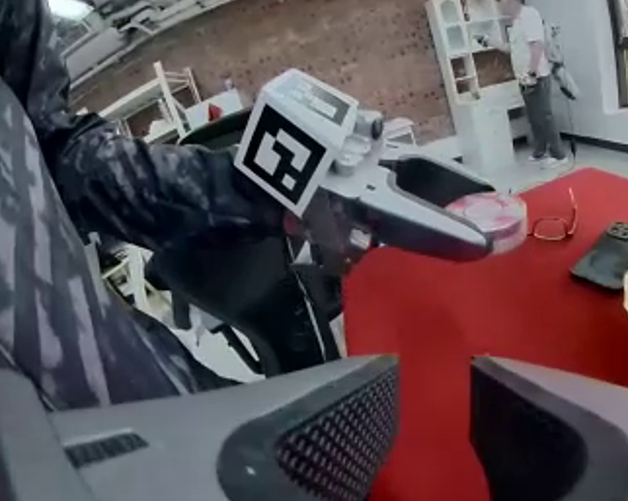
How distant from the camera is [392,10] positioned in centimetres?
256.6

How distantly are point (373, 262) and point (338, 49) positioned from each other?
3.160 m

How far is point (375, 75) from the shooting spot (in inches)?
114.56

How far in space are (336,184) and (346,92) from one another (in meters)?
3.301

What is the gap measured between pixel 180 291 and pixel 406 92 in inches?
127.64

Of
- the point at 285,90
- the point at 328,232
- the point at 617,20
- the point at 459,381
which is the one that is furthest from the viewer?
the point at 617,20

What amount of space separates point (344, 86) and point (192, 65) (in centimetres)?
172.0

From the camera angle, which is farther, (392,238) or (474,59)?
(474,59)

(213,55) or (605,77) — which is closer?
(605,77)

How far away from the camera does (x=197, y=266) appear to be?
589mm

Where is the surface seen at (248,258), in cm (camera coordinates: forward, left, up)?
(64.3, 13.4, -1.7)

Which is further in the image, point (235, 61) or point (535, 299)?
point (235, 61)

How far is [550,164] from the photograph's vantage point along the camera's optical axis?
2.178 metres

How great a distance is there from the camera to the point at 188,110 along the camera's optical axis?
105.24 inches

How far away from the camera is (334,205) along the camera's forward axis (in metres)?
0.206

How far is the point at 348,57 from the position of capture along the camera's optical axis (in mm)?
2859

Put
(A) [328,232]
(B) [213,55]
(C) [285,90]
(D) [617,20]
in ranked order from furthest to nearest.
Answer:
(B) [213,55] → (D) [617,20] → (A) [328,232] → (C) [285,90]

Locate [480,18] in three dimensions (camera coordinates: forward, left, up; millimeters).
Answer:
(2271, -1627, 2588)

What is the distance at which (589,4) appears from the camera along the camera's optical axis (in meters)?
1.334

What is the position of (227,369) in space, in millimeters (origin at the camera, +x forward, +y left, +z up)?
(1844, 544, -706)

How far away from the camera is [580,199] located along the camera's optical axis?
1.256 ft

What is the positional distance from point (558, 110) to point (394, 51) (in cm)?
213.3

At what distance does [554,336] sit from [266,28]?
3630 millimetres
